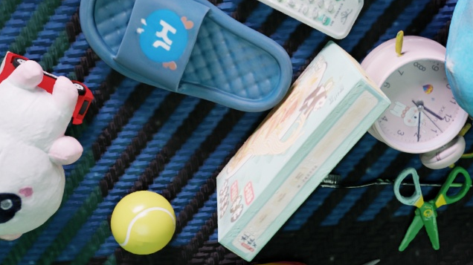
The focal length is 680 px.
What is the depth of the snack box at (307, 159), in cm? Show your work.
Edge pixels: (364, 71), (218, 241)
Real span ≈ 21.4 cm
Span in pixels = sqrt((364 - 218)^2 + (241 - 71)^2) = 224 px
Depth = focal length * real span / span in pixels = 680 * 21.4 / 224 = 65.0 cm
